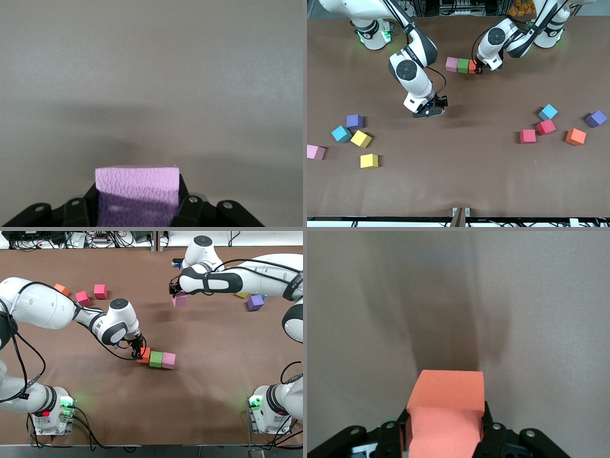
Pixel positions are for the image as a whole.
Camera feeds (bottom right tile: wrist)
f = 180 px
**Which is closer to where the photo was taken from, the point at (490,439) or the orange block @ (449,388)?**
point at (490,439)

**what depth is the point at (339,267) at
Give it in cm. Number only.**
19.4

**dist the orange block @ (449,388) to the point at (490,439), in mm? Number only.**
60

